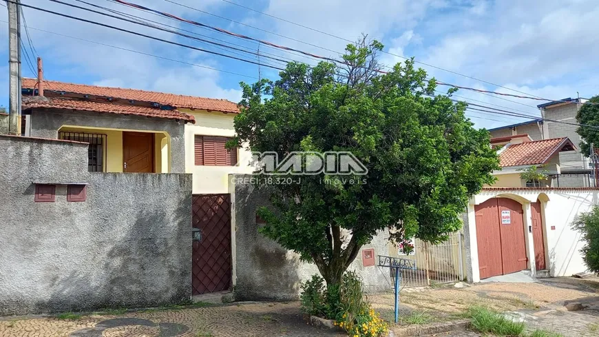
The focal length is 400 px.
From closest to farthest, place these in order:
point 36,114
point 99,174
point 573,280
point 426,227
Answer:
point 426,227 < point 99,174 < point 36,114 < point 573,280

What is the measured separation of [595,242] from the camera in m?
11.3

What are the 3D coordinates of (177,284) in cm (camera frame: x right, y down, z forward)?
(-212, 203, 701)

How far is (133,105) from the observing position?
37.7 feet

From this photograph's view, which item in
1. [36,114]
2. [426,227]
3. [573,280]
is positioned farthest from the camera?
[573,280]

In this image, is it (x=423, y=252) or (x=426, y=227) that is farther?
(x=423, y=252)

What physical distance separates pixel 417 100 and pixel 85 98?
940 centimetres

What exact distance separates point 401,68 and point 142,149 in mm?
9350

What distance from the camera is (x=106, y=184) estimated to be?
6.62 metres

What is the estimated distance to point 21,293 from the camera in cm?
591

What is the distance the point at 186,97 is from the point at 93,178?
29.2 feet

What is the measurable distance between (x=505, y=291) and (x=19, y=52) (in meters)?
11.9

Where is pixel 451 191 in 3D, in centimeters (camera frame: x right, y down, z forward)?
(204, 30, 539)

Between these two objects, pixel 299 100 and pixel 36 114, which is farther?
pixel 36 114

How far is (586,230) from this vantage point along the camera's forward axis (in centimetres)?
1205

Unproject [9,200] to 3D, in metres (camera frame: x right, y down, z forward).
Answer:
(-4.28, 0.47, 5.93)

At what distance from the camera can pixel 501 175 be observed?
1795 cm

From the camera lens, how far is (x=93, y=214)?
21.2ft

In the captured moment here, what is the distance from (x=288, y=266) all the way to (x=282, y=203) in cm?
172

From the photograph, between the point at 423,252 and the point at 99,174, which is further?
the point at 423,252

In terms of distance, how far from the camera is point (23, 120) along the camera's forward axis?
9930 mm

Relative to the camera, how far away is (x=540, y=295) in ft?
31.8

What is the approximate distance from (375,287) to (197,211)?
4.24 m
